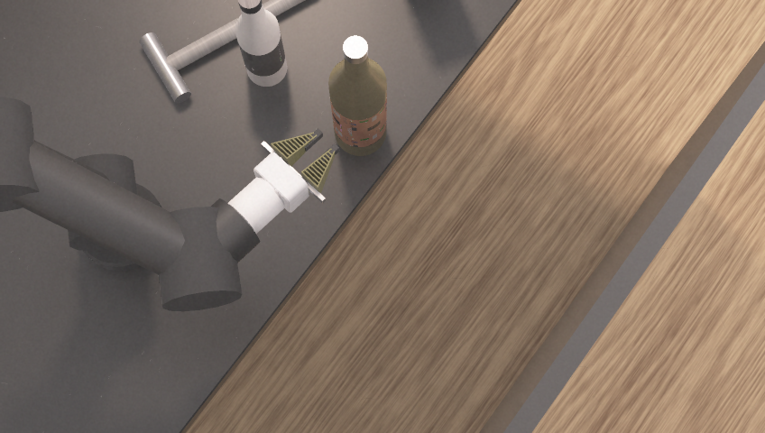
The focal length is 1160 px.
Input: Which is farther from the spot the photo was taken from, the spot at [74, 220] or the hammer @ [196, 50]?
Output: The hammer @ [196, 50]
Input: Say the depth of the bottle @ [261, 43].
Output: 1.57 m
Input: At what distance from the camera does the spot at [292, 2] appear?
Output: 1.72 m
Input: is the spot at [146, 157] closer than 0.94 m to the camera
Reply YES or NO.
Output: NO
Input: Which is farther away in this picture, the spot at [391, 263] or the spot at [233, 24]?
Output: The spot at [391, 263]
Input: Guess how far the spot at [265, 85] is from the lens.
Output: 1.70 m
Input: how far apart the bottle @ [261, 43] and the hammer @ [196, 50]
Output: 0.17 m
